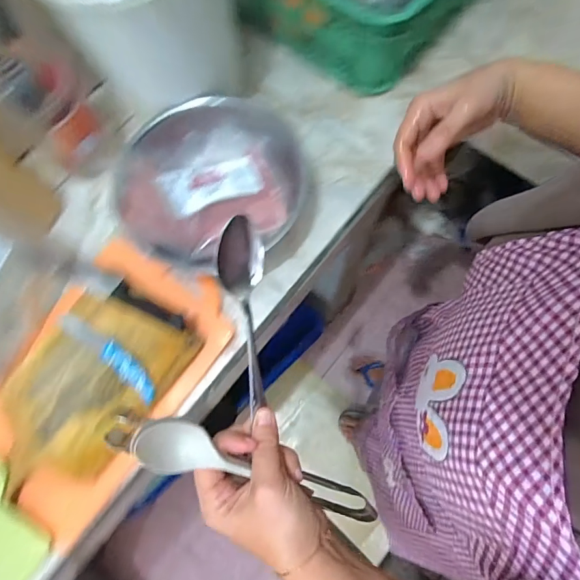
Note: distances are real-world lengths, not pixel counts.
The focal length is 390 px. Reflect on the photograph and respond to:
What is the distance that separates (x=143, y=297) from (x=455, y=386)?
17.48 inches

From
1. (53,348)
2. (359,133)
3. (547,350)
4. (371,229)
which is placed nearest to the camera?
(547,350)

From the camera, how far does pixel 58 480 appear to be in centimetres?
49.0

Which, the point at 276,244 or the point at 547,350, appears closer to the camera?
the point at 547,350

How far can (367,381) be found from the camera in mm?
1268

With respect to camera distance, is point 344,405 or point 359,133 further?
point 344,405

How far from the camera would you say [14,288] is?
562 millimetres

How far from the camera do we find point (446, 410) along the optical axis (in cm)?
23.5

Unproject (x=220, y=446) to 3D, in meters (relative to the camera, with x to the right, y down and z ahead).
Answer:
(-0.049, 0.111, 0.279)

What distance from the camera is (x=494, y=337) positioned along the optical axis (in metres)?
0.224

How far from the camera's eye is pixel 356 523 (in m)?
1.183

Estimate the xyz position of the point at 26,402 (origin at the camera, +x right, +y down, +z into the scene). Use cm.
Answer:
(-35.5, 15.1, 52.9)

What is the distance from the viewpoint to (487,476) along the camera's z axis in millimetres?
188

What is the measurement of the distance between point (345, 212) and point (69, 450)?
0.496 metres

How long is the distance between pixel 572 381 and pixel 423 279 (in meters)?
1.258

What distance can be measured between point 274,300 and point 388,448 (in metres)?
0.246

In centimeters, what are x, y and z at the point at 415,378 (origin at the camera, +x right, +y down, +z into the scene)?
(14.3, 10.2, 44.9)

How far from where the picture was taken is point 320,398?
1.309 m

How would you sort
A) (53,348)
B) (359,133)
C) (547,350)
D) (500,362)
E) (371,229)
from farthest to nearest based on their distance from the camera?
(371,229)
(359,133)
(53,348)
(500,362)
(547,350)

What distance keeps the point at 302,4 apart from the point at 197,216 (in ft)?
1.201

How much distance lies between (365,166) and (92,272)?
44.5 cm

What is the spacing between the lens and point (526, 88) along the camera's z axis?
35.7 centimetres

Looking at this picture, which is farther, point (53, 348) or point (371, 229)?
point (371, 229)
